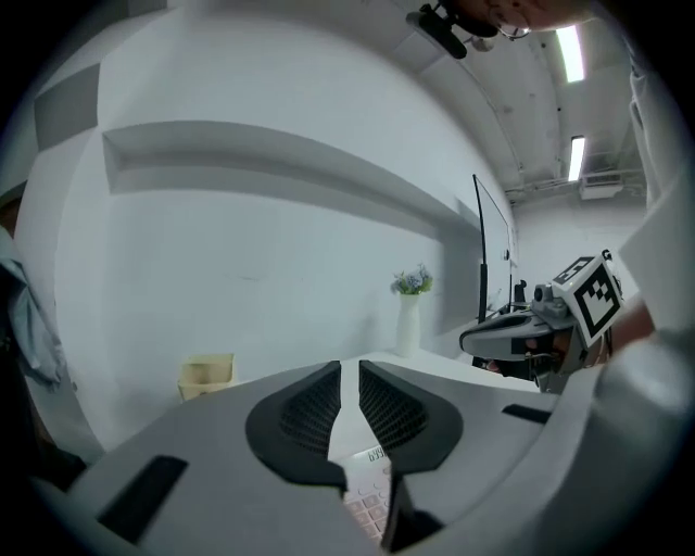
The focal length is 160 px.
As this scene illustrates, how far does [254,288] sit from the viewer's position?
493mm

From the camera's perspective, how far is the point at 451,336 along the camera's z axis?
3.738ft

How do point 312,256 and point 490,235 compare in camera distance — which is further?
point 490,235

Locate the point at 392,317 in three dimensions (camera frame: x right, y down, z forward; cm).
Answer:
(22.6, 20.2, 79.6)

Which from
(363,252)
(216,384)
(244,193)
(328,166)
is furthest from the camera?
(363,252)

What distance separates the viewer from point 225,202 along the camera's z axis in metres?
0.440

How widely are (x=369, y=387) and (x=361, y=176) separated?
2.435 feet

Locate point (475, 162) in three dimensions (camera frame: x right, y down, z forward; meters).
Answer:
(1.466, -1.332, 1.367)

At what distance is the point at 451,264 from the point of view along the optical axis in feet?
3.720

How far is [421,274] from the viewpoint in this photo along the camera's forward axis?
53.7 centimetres

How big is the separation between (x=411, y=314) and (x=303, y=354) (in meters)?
0.423

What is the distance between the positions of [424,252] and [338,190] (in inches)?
24.70

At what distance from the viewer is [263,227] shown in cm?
50.9

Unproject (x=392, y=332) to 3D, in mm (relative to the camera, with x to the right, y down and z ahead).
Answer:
(228, 283, 796)

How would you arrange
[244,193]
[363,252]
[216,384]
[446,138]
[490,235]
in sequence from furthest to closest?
[446,138] → [490,235] → [363,252] → [244,193] → [216,384]

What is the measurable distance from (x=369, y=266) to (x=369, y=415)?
0.665 m

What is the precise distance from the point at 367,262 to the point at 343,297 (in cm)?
19.2

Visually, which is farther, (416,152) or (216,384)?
(416,152)

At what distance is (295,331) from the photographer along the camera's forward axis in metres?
0.557

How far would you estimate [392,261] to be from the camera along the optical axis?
80.3 cm

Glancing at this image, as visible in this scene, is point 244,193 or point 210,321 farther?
point 244,193

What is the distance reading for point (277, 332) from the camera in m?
0.524

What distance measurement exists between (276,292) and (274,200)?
329 mm
